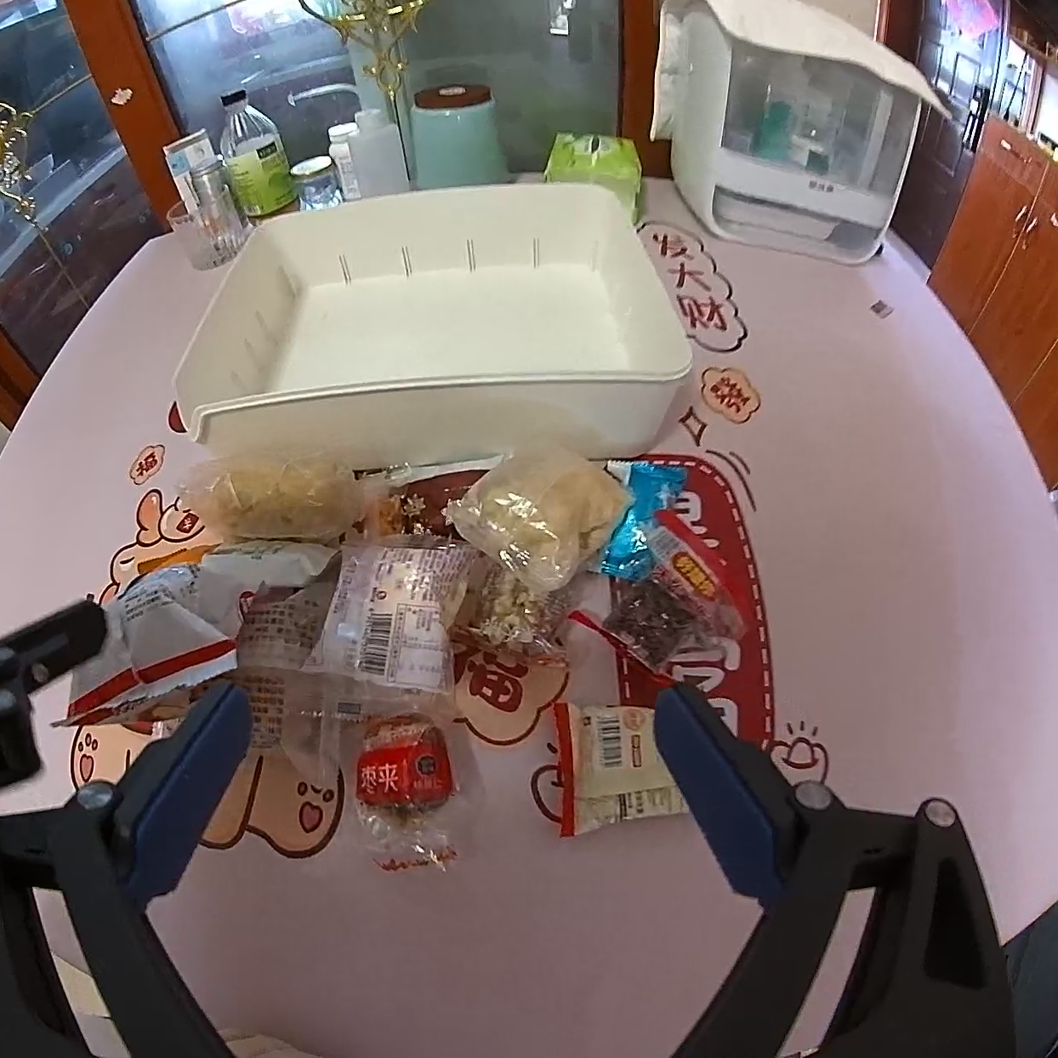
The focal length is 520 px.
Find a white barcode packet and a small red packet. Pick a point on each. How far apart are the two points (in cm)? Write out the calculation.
White barcode packet: at (396, 599), depth ≈ 23.6 cm
Small red packet: at (689, 568), depth ≈ 26.1 cm
Difference in the image plane ≈ 15.4 cm
Depth difference = 26.1 − 23.6 = 2.5 cm
Total distance = √(difference in the image plane² + depth difference²) = √(15.4² + 2.5²) = 15.6 cm
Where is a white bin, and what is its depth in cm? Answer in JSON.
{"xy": [467, 322], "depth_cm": 40.7}
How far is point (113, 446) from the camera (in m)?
0.40
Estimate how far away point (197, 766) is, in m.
0.08
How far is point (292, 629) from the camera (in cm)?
25.1
